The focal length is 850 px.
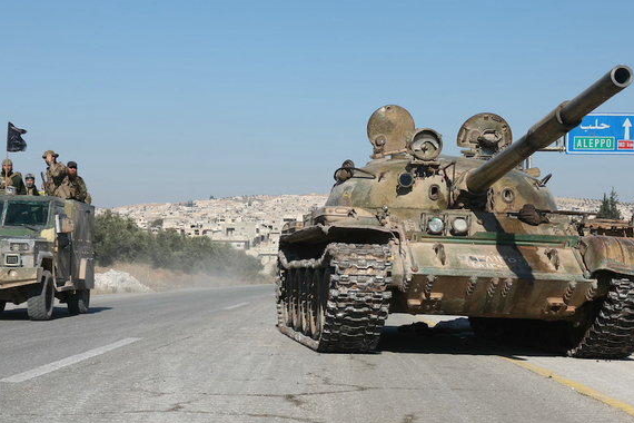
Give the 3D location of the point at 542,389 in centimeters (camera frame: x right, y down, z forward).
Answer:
(191, 151, 727)

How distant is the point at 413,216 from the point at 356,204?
1.22m

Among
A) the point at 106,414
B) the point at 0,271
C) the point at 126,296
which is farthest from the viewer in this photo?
the point at 126,296

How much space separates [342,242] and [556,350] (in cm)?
329

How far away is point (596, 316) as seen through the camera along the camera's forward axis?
33.4ft

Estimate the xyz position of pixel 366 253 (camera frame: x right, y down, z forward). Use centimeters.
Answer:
(55, 47, 954)

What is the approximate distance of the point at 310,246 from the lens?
41.3ft

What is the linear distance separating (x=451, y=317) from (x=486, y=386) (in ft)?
45.8

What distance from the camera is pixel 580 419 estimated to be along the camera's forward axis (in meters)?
5.82

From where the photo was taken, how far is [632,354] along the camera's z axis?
37.7 ft

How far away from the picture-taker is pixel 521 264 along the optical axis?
10.1m

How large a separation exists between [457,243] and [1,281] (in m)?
8.03

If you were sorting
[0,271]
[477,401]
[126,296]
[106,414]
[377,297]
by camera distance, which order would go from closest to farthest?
1. [106,414]
2. [477,401]
3. [377,297]
4. [0,271]
5. [126,296]

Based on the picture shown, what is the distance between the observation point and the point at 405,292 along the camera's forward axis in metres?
9.76

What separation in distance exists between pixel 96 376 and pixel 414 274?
3.90 metres

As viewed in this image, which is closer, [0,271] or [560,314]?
[560,314]

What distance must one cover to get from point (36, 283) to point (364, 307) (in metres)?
7.48

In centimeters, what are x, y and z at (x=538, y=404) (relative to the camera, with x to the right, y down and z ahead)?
(166, 144, 640)

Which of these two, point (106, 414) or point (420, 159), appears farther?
point (420, 159)

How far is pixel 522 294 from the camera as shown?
396 inches

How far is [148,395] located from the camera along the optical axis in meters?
6.19

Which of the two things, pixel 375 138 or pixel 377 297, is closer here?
pixel 377 297

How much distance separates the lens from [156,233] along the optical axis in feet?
227
